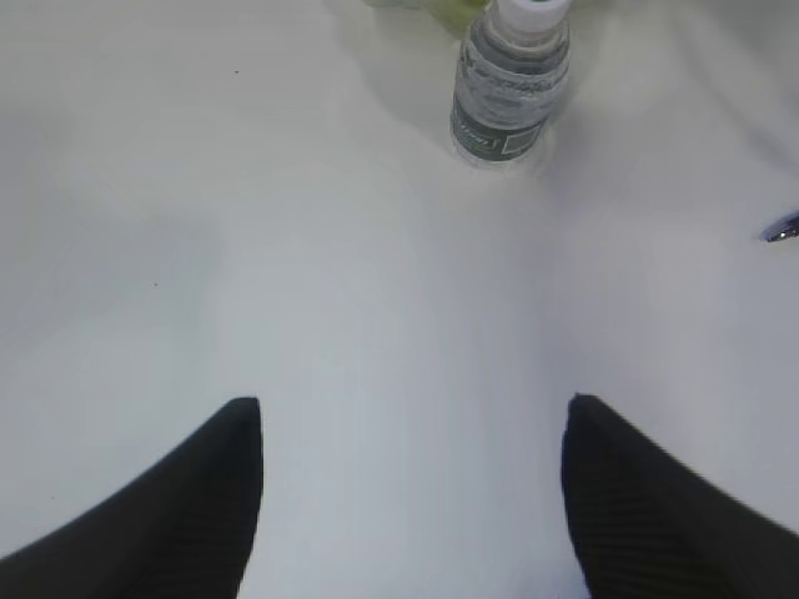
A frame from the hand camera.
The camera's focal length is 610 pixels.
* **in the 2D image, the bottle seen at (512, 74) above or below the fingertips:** above
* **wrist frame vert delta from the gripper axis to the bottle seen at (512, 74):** 0.06 m up
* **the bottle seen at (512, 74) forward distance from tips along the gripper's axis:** 0.22 m
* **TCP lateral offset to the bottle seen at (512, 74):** 0.05 m right
